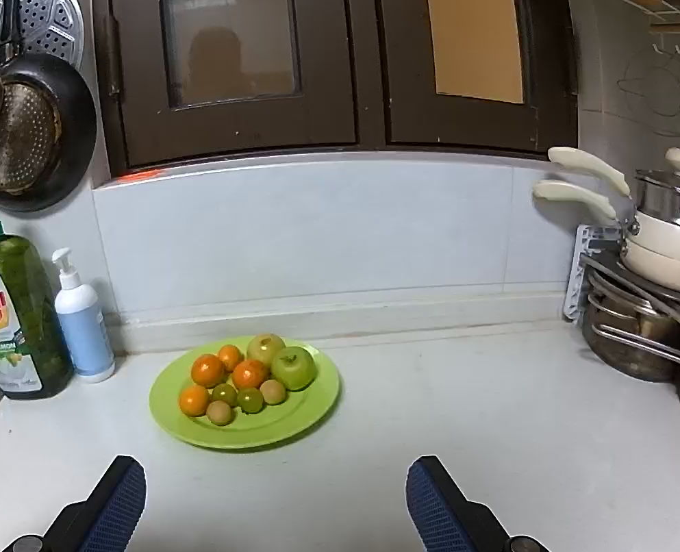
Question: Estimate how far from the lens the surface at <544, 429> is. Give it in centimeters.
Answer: 40.8 cm.

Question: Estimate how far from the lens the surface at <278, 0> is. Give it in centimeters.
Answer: 52.6 cm.

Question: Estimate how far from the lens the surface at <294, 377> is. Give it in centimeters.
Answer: 45.6 cm.

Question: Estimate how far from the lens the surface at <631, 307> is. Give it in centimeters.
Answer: 47.8 cm.

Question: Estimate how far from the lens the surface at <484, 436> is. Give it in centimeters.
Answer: 40.3 cm.

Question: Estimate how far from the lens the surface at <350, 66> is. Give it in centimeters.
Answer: 56.2 cm.

